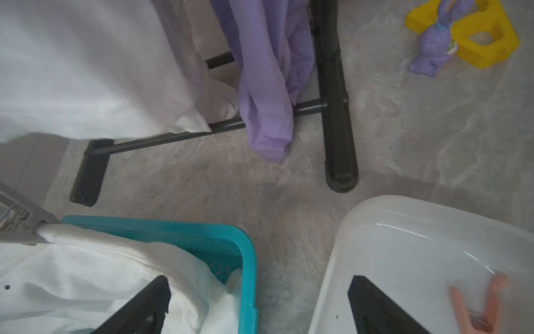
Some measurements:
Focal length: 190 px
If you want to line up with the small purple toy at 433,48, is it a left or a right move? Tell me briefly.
From what I can see, right.
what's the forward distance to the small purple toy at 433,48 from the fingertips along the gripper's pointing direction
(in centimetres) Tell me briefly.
Something like 21.0 cm.
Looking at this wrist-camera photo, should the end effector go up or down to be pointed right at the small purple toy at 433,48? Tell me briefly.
Up, in its own frame.
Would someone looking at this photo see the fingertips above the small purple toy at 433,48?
No.
